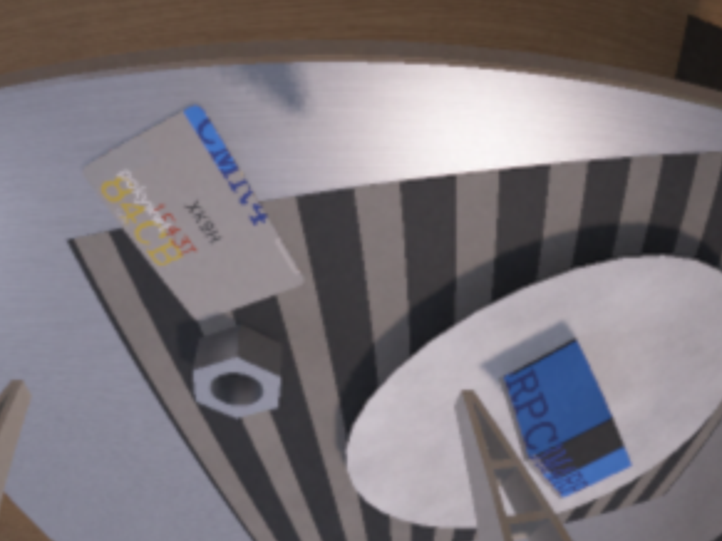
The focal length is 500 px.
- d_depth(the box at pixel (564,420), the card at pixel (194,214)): 3.3 centimetres
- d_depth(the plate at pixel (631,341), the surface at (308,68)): 9.4 centimetres
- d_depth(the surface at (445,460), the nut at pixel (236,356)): 9.9 centimetres
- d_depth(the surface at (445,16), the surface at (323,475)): 38.9 centimetres
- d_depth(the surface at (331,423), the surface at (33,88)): 13.0 centimetres
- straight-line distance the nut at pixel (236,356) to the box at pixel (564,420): 15.1 centimetres
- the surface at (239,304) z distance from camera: 20.9 centimetres
